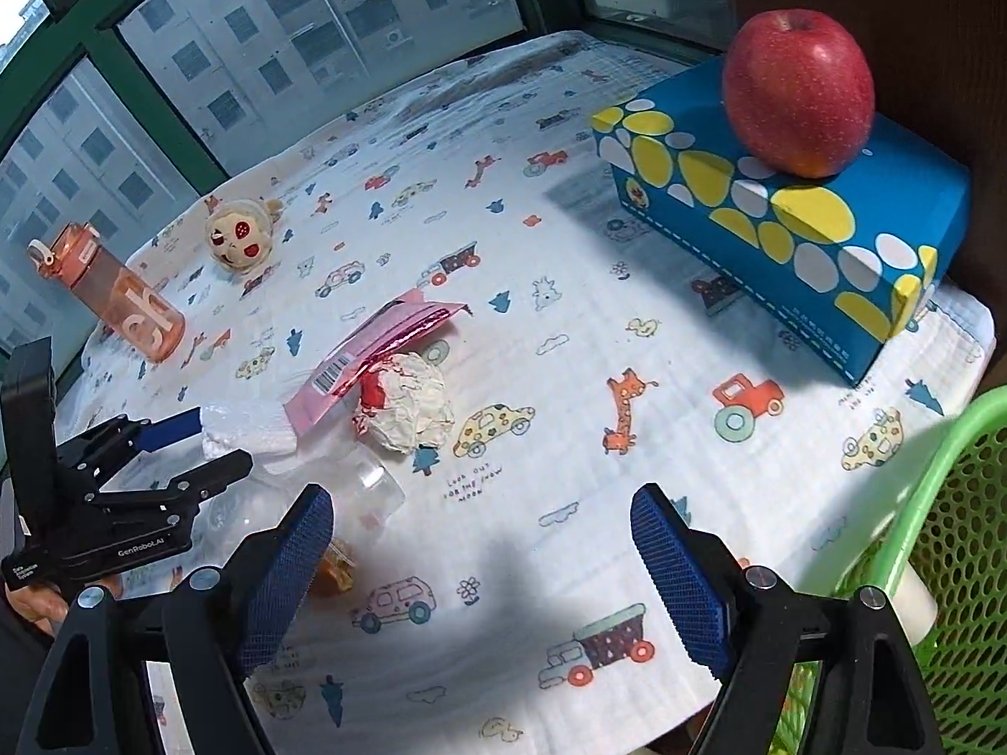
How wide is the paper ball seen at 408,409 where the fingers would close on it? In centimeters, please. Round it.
roughly 5 centimeters
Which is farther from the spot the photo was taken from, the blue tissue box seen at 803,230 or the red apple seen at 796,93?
The blue tissue box is deeper.
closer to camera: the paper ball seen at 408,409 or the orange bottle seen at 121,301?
The paper ball sits closer.
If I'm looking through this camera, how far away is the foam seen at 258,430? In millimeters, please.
Estimated at 251 millimeters.
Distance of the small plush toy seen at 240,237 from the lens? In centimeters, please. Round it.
I'd estimate 42 centimeters.
